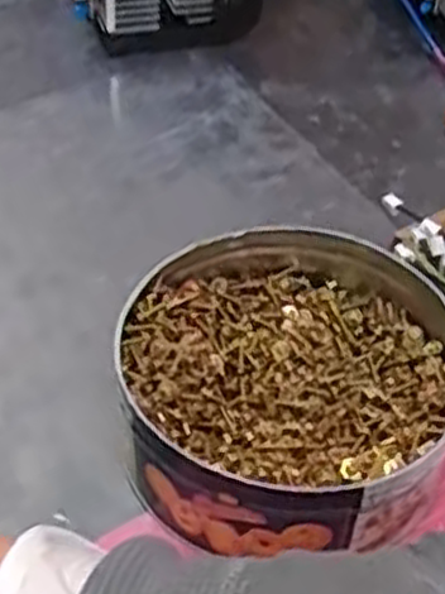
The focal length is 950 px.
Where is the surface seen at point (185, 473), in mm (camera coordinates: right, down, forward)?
(-14, 68, 367)

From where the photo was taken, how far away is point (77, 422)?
1.461ft

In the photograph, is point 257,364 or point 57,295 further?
point 57,295

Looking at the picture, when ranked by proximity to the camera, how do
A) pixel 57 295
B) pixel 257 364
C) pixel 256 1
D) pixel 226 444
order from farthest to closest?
pixel 256 1, pixel 57 295, pixel 257 364, pixel 226 444

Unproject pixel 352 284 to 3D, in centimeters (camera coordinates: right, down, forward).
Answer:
(6.4, -0.6, 46.8)

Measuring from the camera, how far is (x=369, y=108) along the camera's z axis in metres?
0.619

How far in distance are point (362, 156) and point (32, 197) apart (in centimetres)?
19.7

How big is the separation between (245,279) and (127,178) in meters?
0.139

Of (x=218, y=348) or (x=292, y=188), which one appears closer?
(x=218, y=348)

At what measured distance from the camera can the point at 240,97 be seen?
2.018 feet

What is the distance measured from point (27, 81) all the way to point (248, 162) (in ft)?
0.511

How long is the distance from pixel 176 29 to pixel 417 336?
0.988 ft

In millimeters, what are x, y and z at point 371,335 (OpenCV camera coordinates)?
(71, 18, 452)

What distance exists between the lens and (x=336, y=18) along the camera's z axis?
2.404ft

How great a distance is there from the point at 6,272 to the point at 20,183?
6.9 centimetres

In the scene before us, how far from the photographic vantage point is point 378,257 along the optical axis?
1.510 ft

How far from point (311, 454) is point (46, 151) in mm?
285

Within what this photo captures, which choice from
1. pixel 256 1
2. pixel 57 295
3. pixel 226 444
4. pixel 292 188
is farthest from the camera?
pixel 256 1

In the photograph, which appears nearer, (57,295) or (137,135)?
(57,295)

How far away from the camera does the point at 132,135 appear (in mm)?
591

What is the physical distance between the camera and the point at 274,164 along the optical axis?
573 millimetres

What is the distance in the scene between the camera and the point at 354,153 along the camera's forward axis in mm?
586

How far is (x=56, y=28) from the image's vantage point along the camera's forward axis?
0.657 metres
